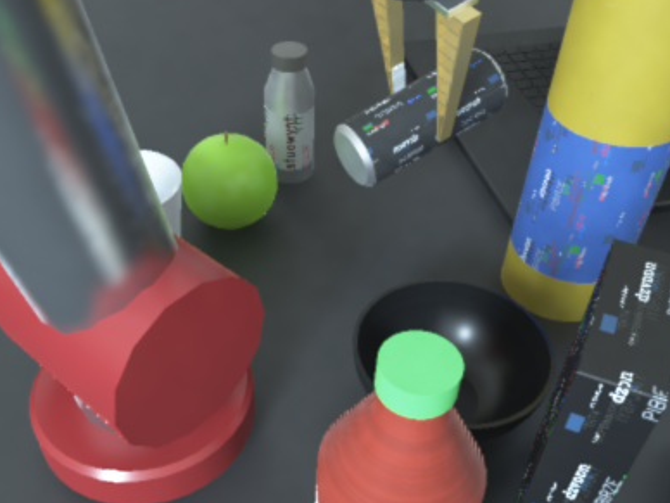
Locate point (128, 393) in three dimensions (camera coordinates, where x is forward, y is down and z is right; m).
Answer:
(0.370, 0.071, -0.104)

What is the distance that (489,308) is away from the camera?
529 millimetres

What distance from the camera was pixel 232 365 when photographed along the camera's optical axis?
43.6cm

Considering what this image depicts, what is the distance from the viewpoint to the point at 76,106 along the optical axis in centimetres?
29.4

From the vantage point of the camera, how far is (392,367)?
0.261 meters

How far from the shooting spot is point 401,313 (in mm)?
533

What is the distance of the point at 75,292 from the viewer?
0.350 metres

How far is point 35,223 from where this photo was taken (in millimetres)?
314

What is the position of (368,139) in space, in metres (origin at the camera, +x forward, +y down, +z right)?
(0.565, -0.082, 0.024)

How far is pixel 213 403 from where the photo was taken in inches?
17.29

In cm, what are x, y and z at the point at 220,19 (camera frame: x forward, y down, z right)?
(95.9, -28.7, -14.5)

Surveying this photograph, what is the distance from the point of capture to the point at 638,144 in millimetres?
479
